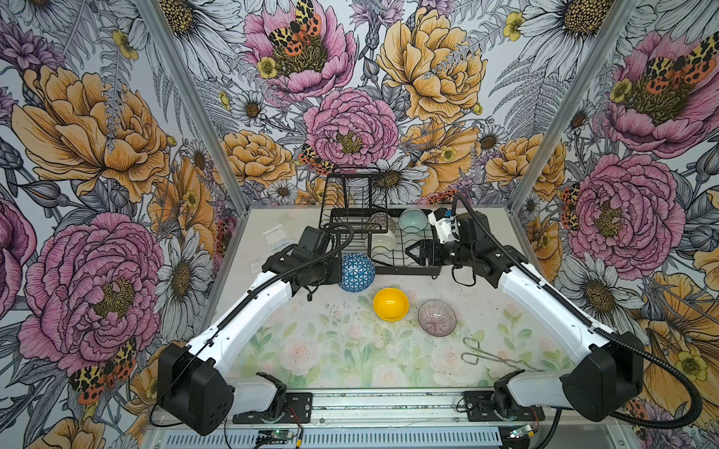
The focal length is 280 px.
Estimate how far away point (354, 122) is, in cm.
98.7
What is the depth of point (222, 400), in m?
0.434
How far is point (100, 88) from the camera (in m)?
0.602
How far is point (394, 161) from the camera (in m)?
1.105
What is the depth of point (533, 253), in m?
1.146
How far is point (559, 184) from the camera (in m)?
0.997
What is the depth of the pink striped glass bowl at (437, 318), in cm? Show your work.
True span ≈ 11.1 cm
Opposite edges: (437, 299), (437, 336)
Apparent span = 336 - 299 = 37 px
Distance = focal length · true span / apparent span = 280 · 11.1 / 37 = 84.0 cm
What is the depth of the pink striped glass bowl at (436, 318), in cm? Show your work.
True span ≈ 11.9 cm
Opposite edges: (417, 318), (456, 318)
Apparent span = 456 - 417 = 39 px
Distance = focal length · true span / apparent span = 280 · 11.9 / 39 = 85.4 cm
